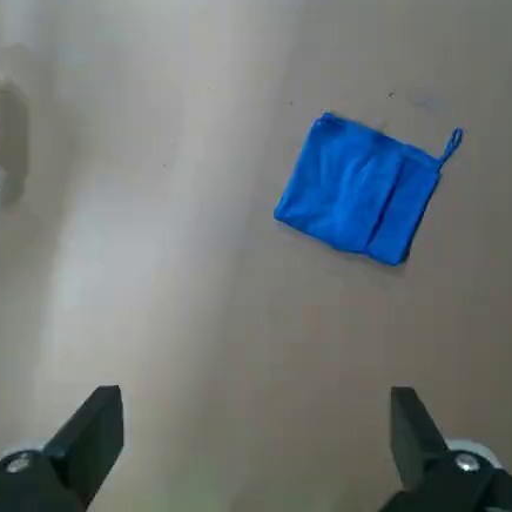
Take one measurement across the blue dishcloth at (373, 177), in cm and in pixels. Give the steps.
Physical size ≈ 16.9 cm
Edge pixels: (304, 147), (427, 201)
Size in the image = √((427 − 304)² + (201 − 147)²) = 134 px
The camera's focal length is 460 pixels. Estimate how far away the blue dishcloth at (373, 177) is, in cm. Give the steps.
Depth = focal length × physical size / size in the image = 460 × 16.9 / 134 = 58.0 cm
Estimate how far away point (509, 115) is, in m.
0.55
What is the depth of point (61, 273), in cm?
60.2
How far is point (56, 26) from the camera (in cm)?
55.4
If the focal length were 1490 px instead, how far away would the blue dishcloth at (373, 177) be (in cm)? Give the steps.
Depth = focal length × physical size / size in the image = 1490 × 16.9 / 134 = 187.9 cm
